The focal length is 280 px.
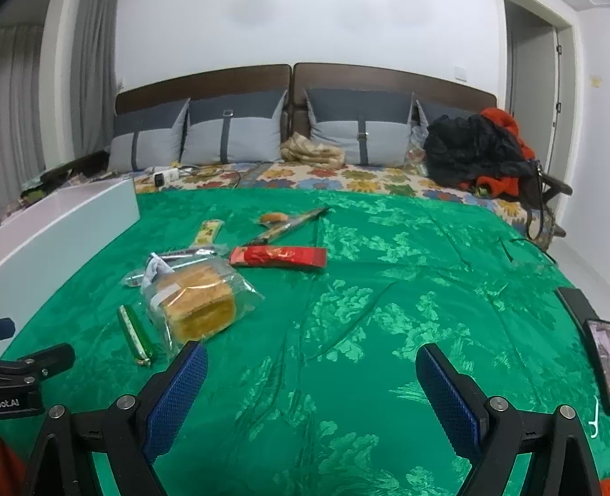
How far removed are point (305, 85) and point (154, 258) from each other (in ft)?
4.669

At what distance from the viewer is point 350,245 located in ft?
1.448

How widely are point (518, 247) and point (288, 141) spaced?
47.32 inches

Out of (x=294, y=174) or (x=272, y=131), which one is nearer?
(x=294, y=174)

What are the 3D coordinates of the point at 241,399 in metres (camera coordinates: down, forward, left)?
(0.126, 0.202, 0.054)

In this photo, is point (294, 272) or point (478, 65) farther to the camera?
point (478, 65)

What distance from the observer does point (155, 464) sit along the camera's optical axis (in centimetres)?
13.7

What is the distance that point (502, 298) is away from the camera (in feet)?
1.031

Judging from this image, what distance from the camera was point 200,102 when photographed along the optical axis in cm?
138.3

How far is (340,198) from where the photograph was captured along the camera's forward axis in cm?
64.9

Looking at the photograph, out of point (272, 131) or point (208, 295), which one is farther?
point (272, 131)

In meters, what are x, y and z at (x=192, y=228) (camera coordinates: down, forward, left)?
(-0.039, 0.498, 0.215)

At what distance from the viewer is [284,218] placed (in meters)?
0.475

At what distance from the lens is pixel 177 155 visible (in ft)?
4.654

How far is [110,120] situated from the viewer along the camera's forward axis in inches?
58.37

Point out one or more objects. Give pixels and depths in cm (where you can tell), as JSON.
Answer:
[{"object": "white dental pick", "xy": [594, 422]}, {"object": "dark flat case", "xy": [577, 303]}, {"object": "yellow bar", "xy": [208, 232], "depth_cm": 44.7}, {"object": "red packet", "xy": [278, 257], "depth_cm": 36.5}, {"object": "green sausage stick", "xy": [135, 335], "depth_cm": 23.0}, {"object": "bagged bread loaf", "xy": [199, 301], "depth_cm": 24.2}]

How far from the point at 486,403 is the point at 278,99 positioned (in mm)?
1587

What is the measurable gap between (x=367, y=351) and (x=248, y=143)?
4.297 feet
